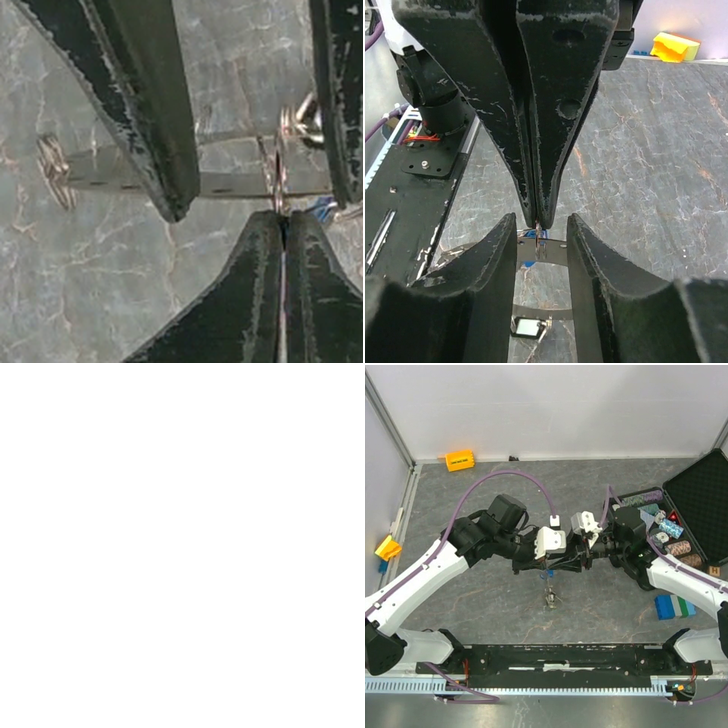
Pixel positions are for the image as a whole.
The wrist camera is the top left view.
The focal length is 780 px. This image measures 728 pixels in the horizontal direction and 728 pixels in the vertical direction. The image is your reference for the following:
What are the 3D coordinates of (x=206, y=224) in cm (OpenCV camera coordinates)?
(1.3, 1.9, 36.3)

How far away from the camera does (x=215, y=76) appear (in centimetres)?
35.4

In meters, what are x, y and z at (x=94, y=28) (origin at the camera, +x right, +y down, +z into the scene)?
(-0.011, -0.019, 0.099)

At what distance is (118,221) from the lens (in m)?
0.370

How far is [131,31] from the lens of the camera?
10.5 centimetres

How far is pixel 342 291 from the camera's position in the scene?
0.103 m

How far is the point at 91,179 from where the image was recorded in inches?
14.58

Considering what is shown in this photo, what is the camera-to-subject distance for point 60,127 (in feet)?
1.214

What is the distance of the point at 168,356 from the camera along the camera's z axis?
85mm

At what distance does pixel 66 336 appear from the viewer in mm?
382

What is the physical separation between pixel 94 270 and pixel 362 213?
0.126m

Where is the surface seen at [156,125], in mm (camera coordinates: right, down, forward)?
(-3, -8, 114)

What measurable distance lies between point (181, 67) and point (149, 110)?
0.062ft

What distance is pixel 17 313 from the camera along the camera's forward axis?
38.5cm
